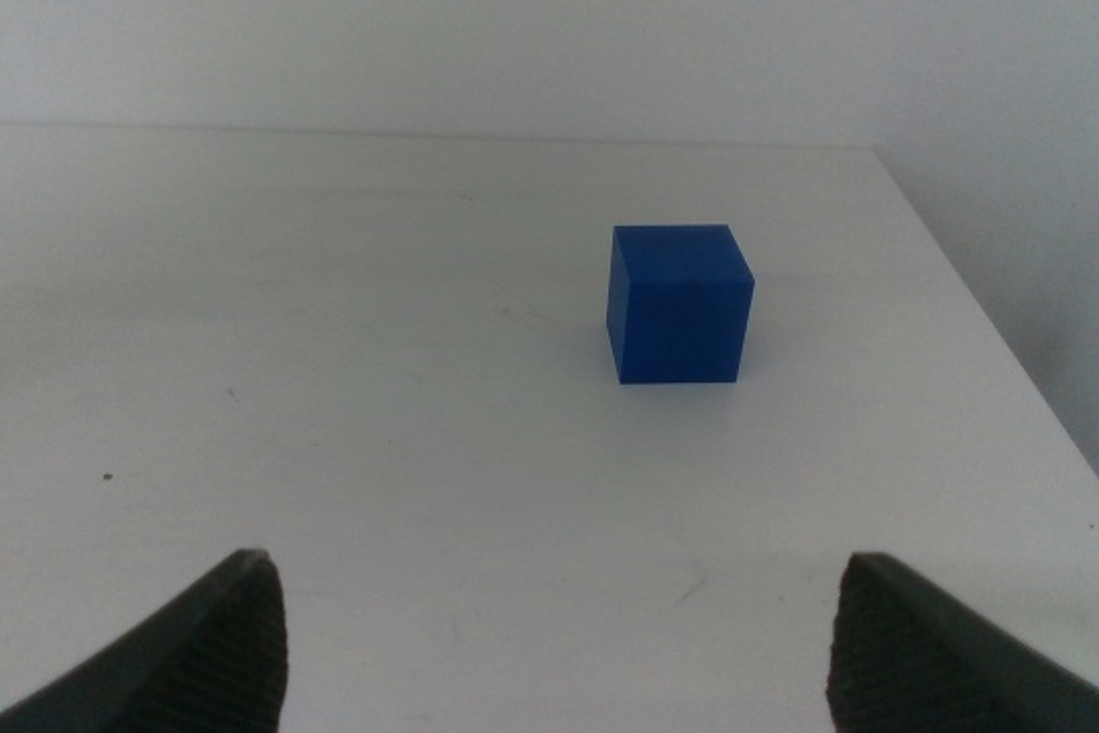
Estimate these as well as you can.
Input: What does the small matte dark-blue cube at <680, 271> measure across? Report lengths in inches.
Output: 2.3
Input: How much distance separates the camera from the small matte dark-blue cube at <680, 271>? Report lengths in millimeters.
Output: 376
